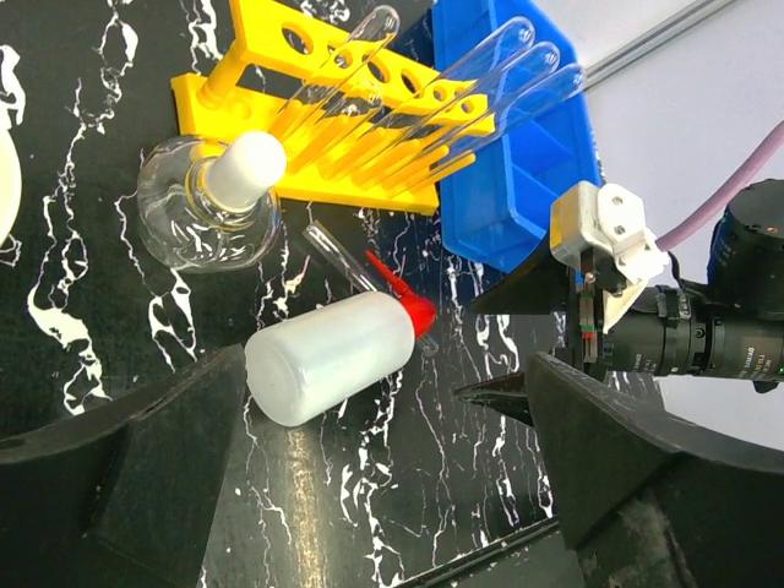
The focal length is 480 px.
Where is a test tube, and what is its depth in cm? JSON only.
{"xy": [320, 238], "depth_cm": 36.0}
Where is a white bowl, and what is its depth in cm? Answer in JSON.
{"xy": [9, 162], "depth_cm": 18.4}
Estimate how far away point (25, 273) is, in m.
0.23
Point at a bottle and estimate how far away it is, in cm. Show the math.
Pixel: (205, 195)
Opposite edges: (137, 201), (277, 201)
Apparent size = 277 - 137 = 140 px
True size ≈ 7.3 cm
Distance = focal length * true size / apparent size = 480 * 7.3 / 140 = 25.0 cm
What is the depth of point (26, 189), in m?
0.24
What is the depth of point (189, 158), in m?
0.25
